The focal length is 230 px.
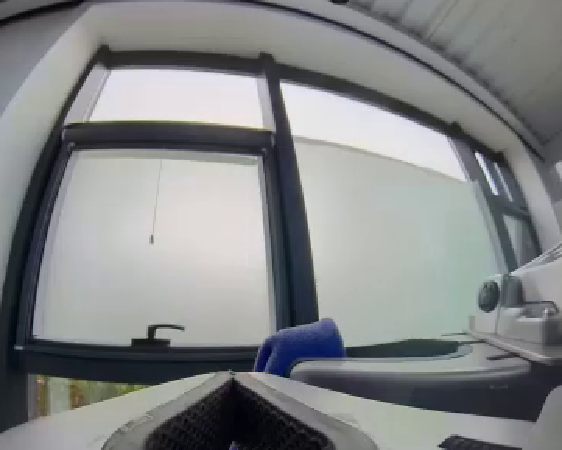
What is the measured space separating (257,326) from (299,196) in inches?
18.60

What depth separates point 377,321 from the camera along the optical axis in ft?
2.812

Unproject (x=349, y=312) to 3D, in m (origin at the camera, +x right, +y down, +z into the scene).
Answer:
(0.255, 0.307, 0.820)

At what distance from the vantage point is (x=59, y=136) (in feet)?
2.084

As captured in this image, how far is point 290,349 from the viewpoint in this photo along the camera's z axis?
11.1cm

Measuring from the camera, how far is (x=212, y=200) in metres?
0.832

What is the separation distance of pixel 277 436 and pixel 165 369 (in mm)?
656

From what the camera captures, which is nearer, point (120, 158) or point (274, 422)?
point (274, 422)

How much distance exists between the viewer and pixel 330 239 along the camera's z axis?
901 mm

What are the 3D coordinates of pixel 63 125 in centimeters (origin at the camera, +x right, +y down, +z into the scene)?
(-79.5, -42.1, 63.8)

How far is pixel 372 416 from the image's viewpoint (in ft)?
0.205

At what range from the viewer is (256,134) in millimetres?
914

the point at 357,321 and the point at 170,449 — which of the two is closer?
the point at 170,449

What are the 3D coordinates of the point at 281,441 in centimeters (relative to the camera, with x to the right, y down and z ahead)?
(0.4, 7.6, 6.4)

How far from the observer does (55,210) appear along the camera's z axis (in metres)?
0.584

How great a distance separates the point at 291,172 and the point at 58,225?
875 mm

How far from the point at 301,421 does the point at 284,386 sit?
2.7cm

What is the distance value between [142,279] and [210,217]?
319 millimetres

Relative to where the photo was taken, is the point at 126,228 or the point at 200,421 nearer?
the point at 200,421

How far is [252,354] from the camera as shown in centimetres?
62.1

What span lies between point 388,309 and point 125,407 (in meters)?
1.015
